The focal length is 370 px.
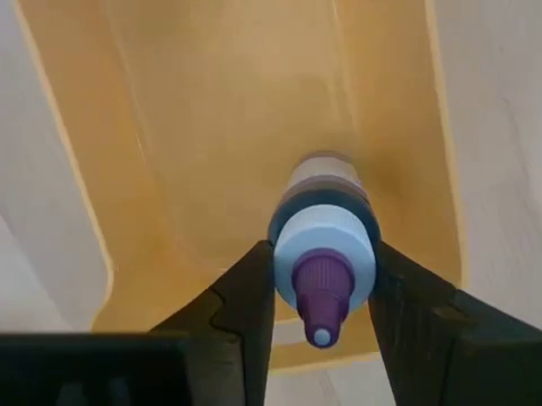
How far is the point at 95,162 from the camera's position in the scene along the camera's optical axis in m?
0.163

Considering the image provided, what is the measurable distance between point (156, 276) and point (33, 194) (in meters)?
0.090

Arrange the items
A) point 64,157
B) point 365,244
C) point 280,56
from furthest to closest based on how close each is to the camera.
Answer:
point 64,157
point 280,56
point 365,244

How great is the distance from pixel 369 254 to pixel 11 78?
20.9 centimetres

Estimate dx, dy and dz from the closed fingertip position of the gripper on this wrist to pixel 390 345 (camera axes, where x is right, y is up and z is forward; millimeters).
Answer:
(14, -14, -28)

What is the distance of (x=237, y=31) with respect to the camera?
0.180 meters

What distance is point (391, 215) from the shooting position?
182 millimetres

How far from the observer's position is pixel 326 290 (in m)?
0.084

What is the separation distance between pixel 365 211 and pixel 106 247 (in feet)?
0.377

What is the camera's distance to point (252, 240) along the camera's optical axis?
20.5 cm

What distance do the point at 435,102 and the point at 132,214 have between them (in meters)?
0.145

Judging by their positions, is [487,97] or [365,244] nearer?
[365,244]

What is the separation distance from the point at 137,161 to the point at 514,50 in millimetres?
199

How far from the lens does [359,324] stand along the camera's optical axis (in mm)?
141

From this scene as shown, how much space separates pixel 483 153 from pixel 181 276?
0.572ft

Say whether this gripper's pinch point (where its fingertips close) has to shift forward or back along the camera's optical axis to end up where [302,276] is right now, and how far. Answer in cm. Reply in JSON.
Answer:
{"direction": "back", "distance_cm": 2.0}

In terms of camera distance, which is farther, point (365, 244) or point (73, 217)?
point (73, 217)

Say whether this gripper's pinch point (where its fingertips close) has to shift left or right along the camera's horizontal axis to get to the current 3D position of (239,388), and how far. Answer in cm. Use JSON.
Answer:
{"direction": "left", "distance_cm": 1.8}

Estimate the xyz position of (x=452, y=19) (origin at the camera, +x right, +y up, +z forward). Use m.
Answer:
(0.088, 0.089, 0.174)

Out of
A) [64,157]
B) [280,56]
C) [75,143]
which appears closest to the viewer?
[75,143]

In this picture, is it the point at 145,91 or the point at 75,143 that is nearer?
the point at 75,143

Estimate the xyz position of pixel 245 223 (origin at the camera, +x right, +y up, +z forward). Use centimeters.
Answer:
(-1.4, -1.1, 20.3)

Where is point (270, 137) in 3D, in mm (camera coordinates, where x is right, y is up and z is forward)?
(0, 35, 191)

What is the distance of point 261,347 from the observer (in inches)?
3.30

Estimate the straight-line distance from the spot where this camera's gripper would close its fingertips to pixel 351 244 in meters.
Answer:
0.021

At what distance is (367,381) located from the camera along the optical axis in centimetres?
22.5

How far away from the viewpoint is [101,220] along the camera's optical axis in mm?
160
